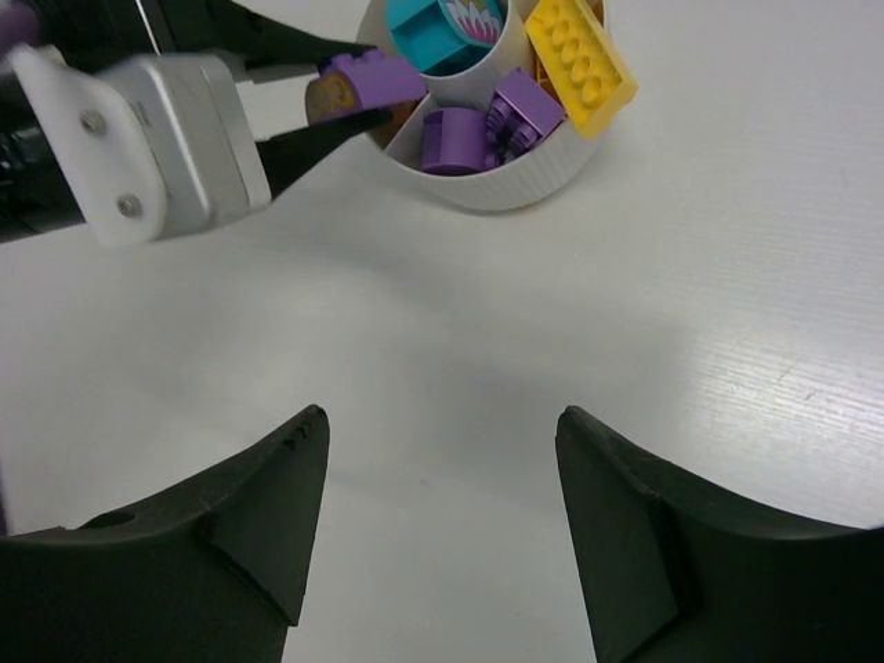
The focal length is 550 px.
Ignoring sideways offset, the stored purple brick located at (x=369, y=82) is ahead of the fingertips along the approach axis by 14.2 centimeters.
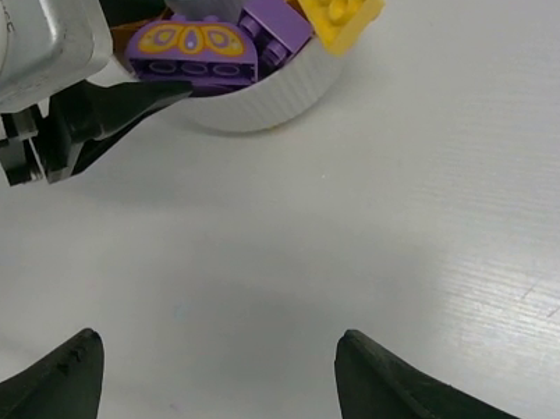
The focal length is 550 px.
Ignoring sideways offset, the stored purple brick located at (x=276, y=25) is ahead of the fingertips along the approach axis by 16.5 centimeters.
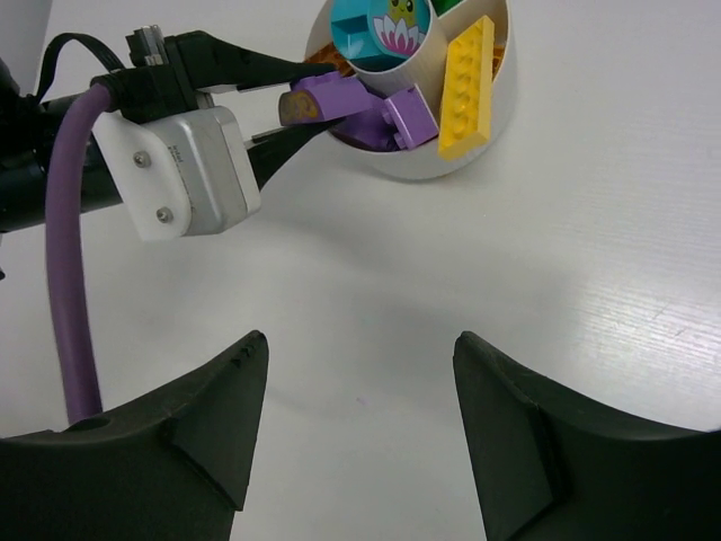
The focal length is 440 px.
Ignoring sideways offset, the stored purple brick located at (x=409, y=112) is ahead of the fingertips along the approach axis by 18.2 centimeters.
